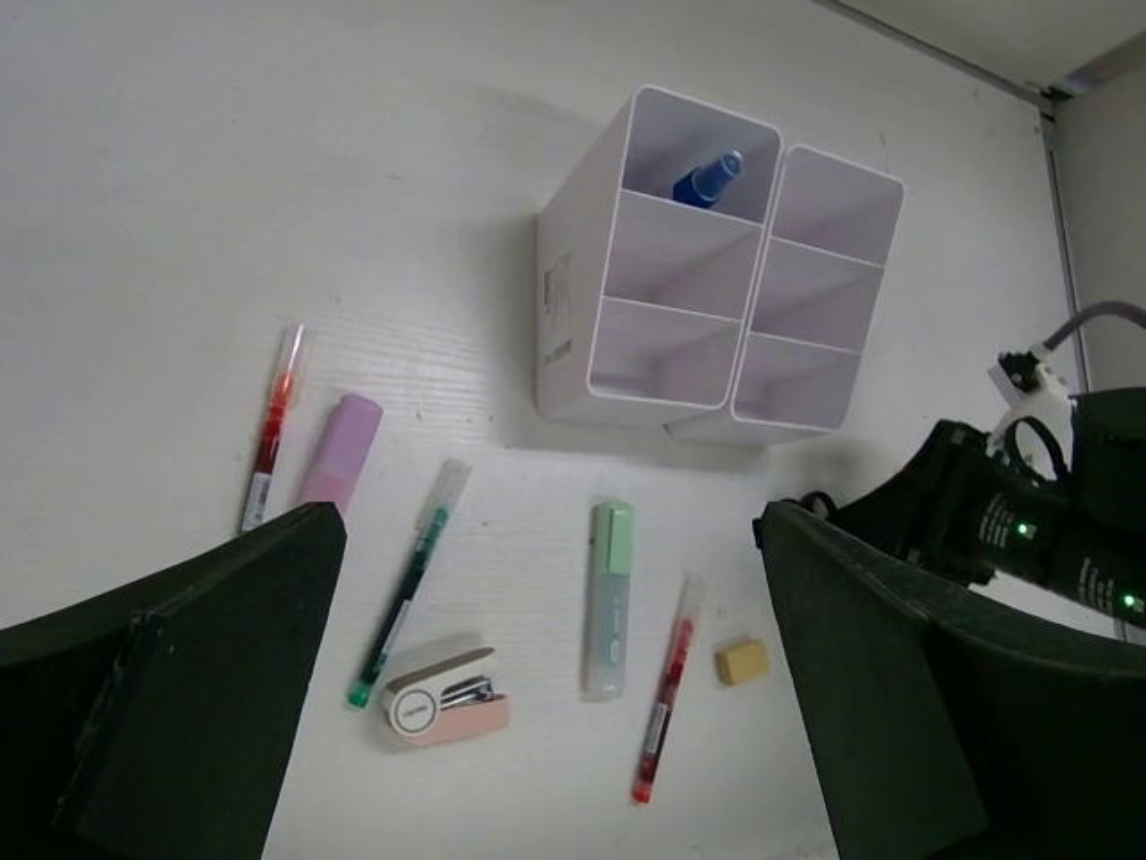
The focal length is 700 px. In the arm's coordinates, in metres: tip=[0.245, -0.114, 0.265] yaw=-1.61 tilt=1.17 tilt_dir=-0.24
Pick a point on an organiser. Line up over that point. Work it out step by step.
Organiser: pixel (647, 276)
Spot straight below the gripper: (360, 571)
Error right in the image ≈ 0.161 m
Error up in the image ≈ 0.188 m
Image right, in the arm's axes = (cos(yaw), sin(yaw)) = (cos(-1.61), sin(-1.61)) = (-0.039, -0.999)
Image up, in the arm's axes = (-sin(yaw), cos(yaw)) = (0.999, -0.039)
Move = error right × image right + error up × image up = 0.161 × (-0.039, -0.999) + 0.188 × (0.999, -0.039) = (0.182, -0.168) m
New position = tip + move = (0.245, -0.114) + (0.182, -0.168) = (0.427, -0.282) m
Length of the move = √(0.182² + (-0.168)²) = 0.248 m
Already lined up (within 0.02 m)? 0.248 ≥ 0.02, so no
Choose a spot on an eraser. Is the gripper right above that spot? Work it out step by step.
Eraser: pixel (742, 662)
Spot straight below the gripper: (360, 571)
Error right in the image ≈ 0.245 m
Error up in the image ≈ -0.054 m
Image right, in the arm's axes = (cos(yaw), sin(yaw)) = (cos(-1.61), sin(-1.61)) = (-0.039, -0.999)
Image up, in the arm's axes = (-sin(yaw), cos(yaw)) = (0.999, -0.039)
Move = error right × image right + error up × image up = 0.245 × (-0.039, -0.999) + (-0.054) × (0.999, -0.039) = (-0.064, -0.243) m
New position = tip + move = (0.245, -0.114) + (-0.064, -0.243) = (0.181, -0.357) m
Length of the move = √((-0.064)² + (-0.243)²) = 0.251 m
Lined up (within 0.02 m)? 0.251 ≥ 0.02, so no
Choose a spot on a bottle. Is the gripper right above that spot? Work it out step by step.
Bottle: pixel (699, 189)
Spot straight below the gripper: (360, 571)
Error right in the image ≈ 0.146 m
Error up in the image ≈ 0.201 m
Image right, in the arm's axes = (cos(yaw), sin(yaw)) = (cos(-1.61), sin(-1.61)) = (-0.039, -0.999)
Image up, in the arm's axes = (-sin(yaw), cos(yaw)) = (0.999, -0.039)
Move = error right × image right + error up × image up = 0.146 × (-0.039, -0.999) + 0.201 × (0.999, -0.039) = (0.195, -0.154) m
New position = tip + move = (0.245, -0.114) + (0.195, -0.154) = (0.440, -0.268) m
Length of the move = √(0.195² + (-0.154)²) = 0.248 m
Lined up (within 0.02 m)? 0.248 ≥ 0.02, so no
